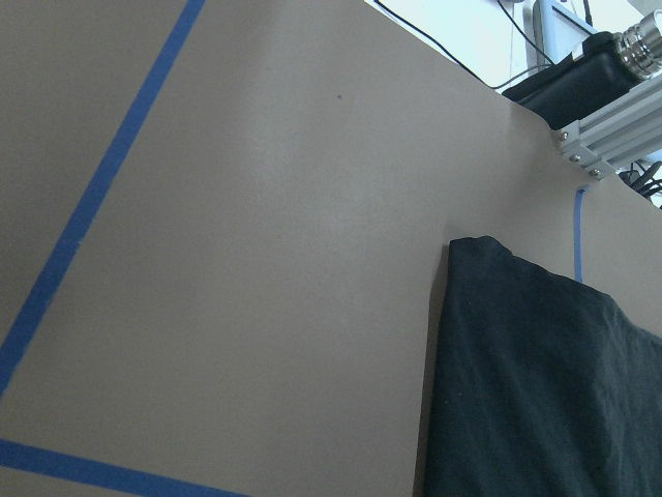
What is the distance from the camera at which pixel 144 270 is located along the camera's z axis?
0.259 metres

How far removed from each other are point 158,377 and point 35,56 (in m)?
0.190

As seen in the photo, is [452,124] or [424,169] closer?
[424,169]

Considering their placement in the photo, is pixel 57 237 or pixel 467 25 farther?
pixel 467 25

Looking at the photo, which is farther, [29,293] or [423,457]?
[423,457]

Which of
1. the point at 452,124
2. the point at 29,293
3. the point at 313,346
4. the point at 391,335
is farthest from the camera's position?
the point at 452,124

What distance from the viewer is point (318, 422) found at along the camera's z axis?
0.922ft

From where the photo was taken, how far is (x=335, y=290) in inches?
12.42

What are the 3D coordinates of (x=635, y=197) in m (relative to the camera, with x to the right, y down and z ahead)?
(0.351, -0.062, 0.554)

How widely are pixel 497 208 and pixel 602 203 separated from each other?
170 millimetres

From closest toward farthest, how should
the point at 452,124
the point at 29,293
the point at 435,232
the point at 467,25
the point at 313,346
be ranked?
the point at 29,293
the point at 313,346
the point at 435,232
the point at 452,124
the point at 467,25

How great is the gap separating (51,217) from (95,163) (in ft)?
0.129

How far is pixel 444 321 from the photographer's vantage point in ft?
1.144

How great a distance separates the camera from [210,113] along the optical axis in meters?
0.310

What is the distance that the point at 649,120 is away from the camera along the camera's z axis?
1.432ft

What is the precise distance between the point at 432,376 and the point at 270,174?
17.6 centimetres

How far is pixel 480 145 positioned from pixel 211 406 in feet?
1.071

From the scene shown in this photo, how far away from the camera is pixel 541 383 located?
1.237ft

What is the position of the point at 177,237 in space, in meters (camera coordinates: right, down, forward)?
(-0.088, -0.008, 0.274)

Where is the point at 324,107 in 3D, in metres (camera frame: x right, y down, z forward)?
(-0.005, -0.108, 0.360)

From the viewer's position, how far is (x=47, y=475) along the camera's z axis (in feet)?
0.693

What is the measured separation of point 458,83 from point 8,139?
367mm

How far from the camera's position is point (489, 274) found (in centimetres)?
38.5
